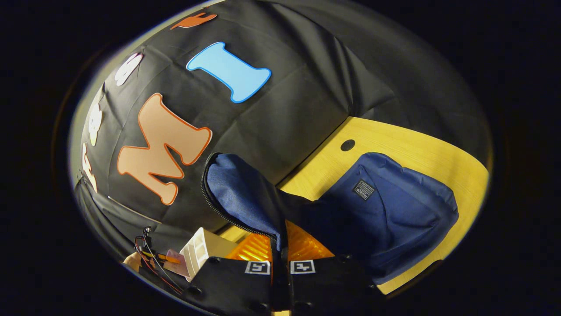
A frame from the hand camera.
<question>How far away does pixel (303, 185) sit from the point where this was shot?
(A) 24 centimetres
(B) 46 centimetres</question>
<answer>B</answer>
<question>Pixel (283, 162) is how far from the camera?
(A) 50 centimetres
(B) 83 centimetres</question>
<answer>A</answer>
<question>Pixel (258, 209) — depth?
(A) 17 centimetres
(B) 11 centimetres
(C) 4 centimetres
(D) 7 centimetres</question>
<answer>B</answer>
